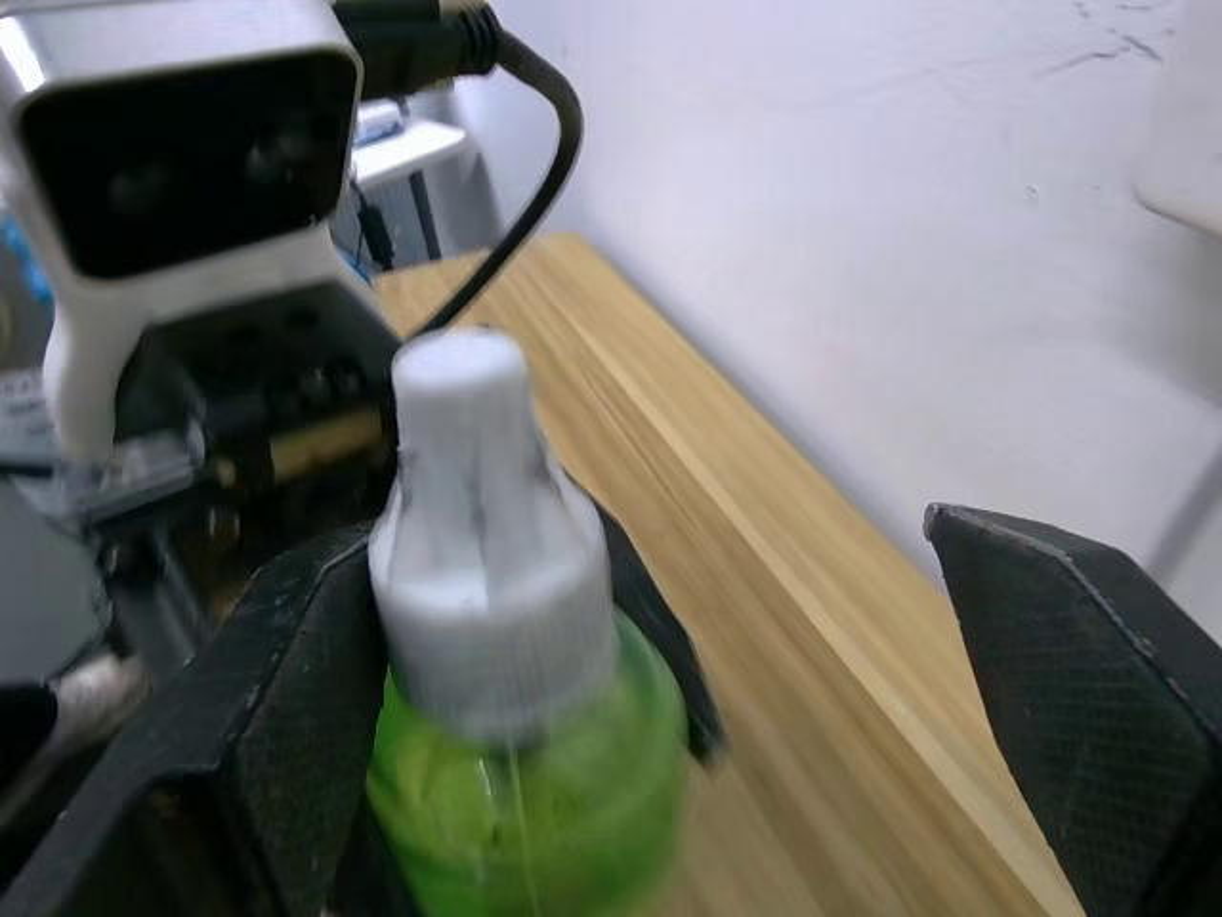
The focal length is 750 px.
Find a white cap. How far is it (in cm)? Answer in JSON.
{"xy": [489, 572], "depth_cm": 8.4}
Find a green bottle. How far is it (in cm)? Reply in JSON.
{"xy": [527, 768], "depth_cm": 9.0}
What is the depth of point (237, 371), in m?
0.124
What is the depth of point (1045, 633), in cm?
7.5
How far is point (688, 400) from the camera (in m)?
0.480
